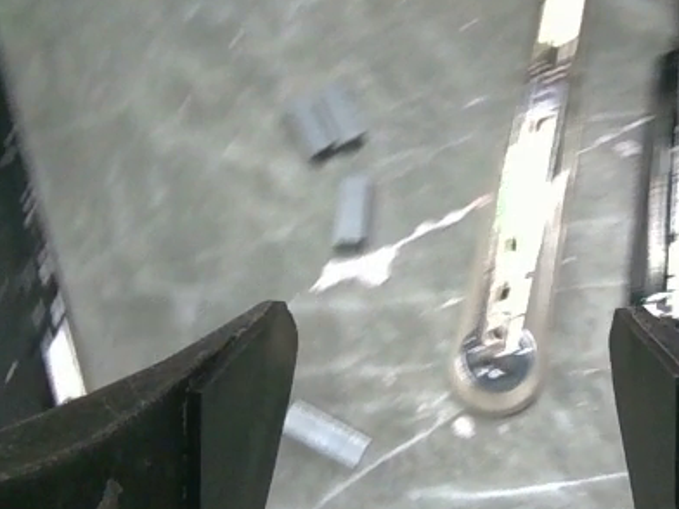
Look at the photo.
In the depth comparison of the spot at pixel (510, 371) and the spot at pixel (54, 355), the closer one is the spot at pixel (510, 371).
In the depth comparison of the spot at pixel (562, 289) and the spot at pixel (142, 132), the closer one is the spot at pixel (562, 289).
distance from the spot at pixel (562, 289) to the spot at pixel (309, 47) is roughly 18.2 centimeters
The picture puts the spot at pixel (309, 47) at a depth of 38.8 centimeters.
